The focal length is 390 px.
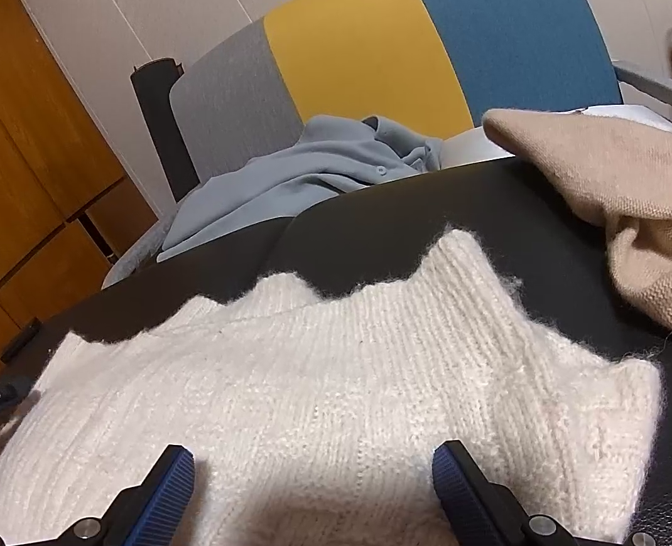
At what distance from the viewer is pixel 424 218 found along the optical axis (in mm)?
305

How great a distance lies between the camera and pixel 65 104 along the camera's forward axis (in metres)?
1.149

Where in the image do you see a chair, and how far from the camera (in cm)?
[436, 27], 69.4 cm

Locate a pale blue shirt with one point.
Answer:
[312, 167]

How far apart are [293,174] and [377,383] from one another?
641 millimetres

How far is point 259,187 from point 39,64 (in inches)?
49.51

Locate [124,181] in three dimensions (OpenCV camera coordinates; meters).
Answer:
(-0.848, -0.411, 1.383)

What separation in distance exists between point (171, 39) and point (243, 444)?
1.356m

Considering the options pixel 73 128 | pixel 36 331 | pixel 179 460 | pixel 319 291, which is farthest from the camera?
pixel 73 128

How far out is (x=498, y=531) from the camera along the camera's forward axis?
0.062 m

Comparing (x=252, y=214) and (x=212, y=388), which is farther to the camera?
(x=252, y=214)

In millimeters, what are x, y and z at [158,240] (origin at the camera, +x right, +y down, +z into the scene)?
(-431, -92, 879)

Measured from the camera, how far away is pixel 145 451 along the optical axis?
13.6 centimetres

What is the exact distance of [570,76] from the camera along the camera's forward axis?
25.17 inches

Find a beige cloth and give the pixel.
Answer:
[658, 228]

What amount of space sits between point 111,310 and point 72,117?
1204mm

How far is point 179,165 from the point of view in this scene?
3.693 ft

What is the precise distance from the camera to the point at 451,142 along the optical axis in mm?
723

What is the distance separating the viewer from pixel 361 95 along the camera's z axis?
0.812 metres

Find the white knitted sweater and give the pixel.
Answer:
[312, 404]

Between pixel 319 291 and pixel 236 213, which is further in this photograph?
pixel 236 213
